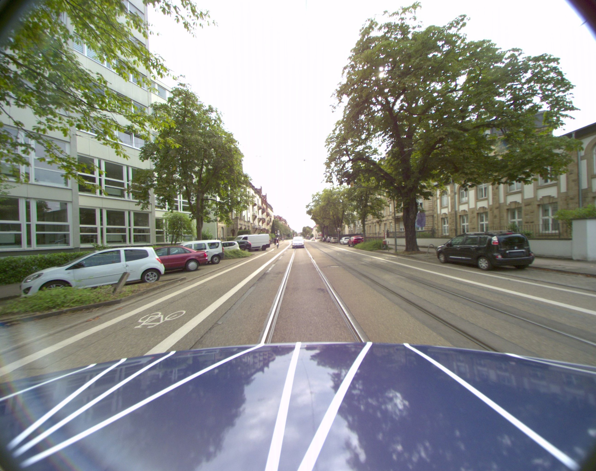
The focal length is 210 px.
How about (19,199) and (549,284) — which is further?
(19,199)

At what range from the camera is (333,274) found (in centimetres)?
901

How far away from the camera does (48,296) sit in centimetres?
537

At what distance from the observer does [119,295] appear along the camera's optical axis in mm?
5952

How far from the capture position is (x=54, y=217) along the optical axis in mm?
14596

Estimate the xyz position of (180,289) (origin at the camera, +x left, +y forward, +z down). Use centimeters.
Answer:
(436, 769, 188)

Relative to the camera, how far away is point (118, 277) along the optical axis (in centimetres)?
731

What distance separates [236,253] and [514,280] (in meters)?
16.9

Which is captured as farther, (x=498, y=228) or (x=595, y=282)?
(x=498, y=228)

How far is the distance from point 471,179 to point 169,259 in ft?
51.4

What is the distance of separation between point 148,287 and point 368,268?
9.26m

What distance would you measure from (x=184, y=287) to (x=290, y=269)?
5.00 metres

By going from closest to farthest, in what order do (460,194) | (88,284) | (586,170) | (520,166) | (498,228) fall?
1. (88,284)
2. (520,166)
3. (586,170)
4. (498,228)
5. (460,194)

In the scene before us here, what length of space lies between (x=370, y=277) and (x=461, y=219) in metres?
23.3

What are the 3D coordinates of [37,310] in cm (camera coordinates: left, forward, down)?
(596, 476, 164)

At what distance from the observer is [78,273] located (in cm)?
666

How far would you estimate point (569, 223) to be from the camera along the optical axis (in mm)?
10116

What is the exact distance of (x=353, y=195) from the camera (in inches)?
1070

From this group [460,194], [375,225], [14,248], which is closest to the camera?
[14,248]

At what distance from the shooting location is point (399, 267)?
10.5 m

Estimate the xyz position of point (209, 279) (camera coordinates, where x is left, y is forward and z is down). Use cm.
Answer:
(404, 942, 186)

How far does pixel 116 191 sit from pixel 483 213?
113 ft
